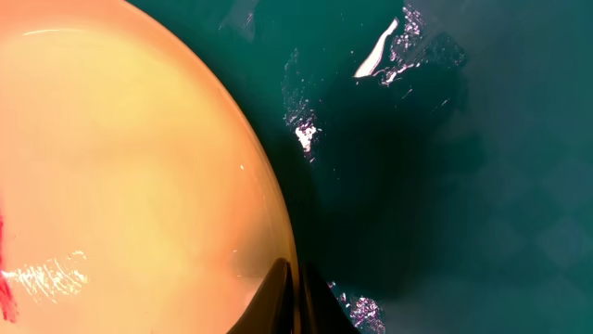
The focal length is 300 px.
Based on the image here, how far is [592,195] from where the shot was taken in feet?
0.272

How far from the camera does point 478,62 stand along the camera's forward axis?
3.28 inches

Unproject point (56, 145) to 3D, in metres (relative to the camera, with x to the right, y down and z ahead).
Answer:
(-0.087, -0.008, 0.109)

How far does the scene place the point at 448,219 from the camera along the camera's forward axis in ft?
0.299

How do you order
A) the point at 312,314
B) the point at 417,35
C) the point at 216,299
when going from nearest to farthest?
the point at 312,314 → the point at 417,35 → the point at 216,299

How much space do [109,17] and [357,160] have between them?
94mm

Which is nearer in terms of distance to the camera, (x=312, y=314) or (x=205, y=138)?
(x=312, y=314)

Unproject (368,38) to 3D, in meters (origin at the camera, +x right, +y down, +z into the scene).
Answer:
(0.022, -0.037, 0.088)

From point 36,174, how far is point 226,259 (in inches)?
3.19

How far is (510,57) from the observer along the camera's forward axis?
0.082 meters

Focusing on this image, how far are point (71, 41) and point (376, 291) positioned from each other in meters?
0.134

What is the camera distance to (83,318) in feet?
0.395

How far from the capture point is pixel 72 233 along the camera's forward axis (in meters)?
0.115

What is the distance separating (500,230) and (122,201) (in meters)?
0.125

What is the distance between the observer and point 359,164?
93 millimetres

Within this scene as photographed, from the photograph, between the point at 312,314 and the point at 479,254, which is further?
the point at 479,254

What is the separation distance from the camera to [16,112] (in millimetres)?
109

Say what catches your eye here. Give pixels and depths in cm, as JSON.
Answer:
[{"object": "plate", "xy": [121, 167], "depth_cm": 10.6}]
